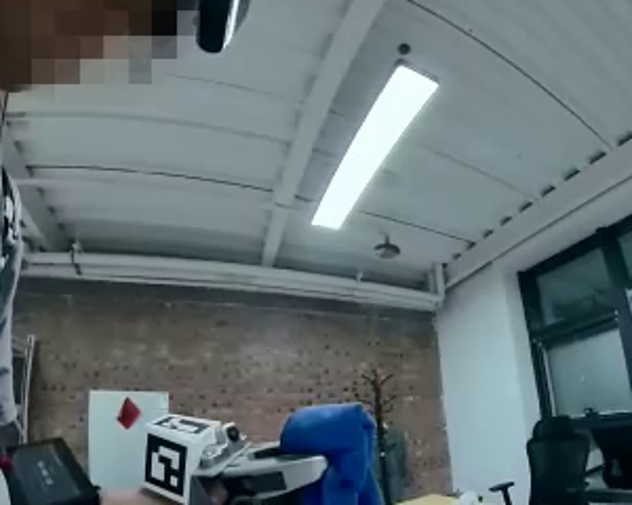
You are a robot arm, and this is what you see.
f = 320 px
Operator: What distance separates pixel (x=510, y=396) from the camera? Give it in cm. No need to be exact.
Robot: 217cm
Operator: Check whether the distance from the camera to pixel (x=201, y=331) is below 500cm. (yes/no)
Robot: yes
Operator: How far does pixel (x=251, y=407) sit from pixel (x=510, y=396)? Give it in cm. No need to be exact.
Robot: 231cm
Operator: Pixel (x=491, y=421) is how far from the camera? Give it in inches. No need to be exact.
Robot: 91in
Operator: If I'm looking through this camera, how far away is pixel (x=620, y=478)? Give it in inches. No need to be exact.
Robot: 47in
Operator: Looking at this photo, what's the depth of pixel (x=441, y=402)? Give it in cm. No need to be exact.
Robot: 305cm
